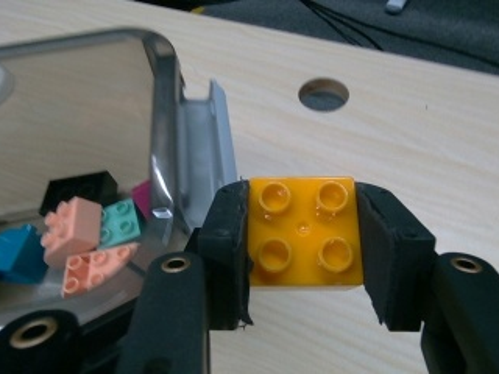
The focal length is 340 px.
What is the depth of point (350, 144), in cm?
29.8
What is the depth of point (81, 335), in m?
0.06
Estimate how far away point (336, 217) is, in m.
0.10
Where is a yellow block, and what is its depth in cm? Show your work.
Location: (303, 236)
Edges: (305, 178), (305, 285)
Size in pixels = 285 - 178 = 107 px
Real size ≈ 3.0 cm
Distance from the camera = focal length × real size / size in pixels = 340 × 3.0 / 107 = 9.5 cm
